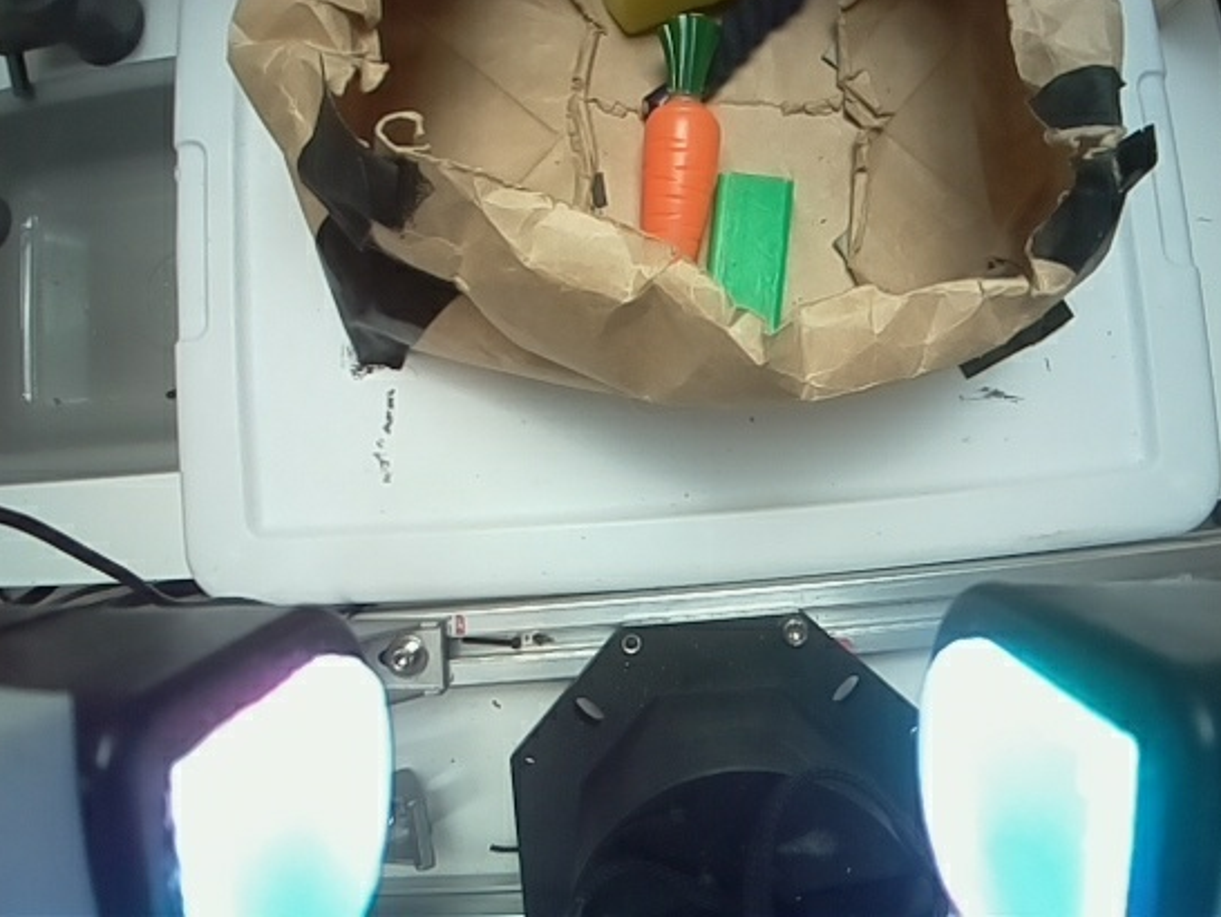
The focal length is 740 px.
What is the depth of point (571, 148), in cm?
28.6
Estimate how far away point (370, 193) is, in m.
0.184
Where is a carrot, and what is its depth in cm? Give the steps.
Position in the image: (680, 133)
Endpoints: (644, 133), (718, 137)
Apparent size = √((718 − 644)² + (137 − 133)²) = 74 px
Real size ≈ 2.7 cm
Distance = focal length × real size / apparent size = 740 × 2.7 / 74 = 27.0 cm
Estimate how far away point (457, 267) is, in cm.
19.0
